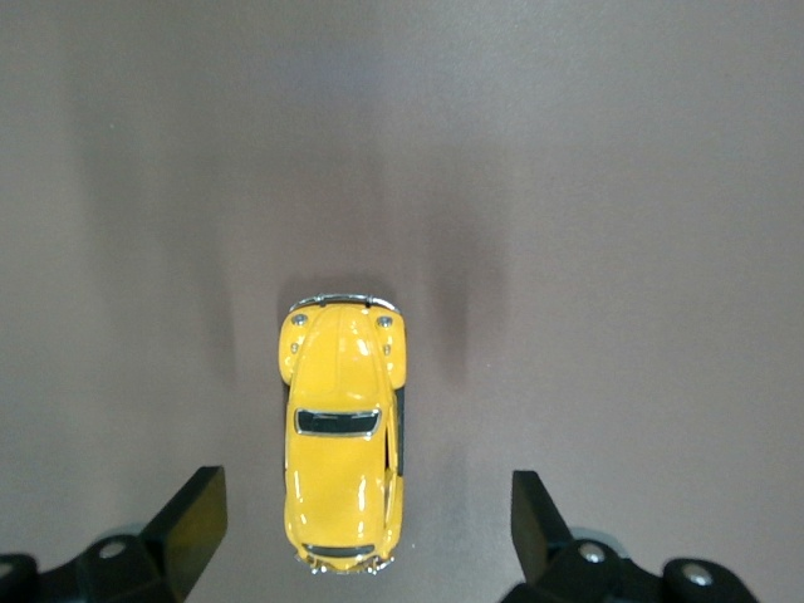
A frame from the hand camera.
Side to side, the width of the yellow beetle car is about 4.2 cm.
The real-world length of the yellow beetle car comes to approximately 10.3 cm.
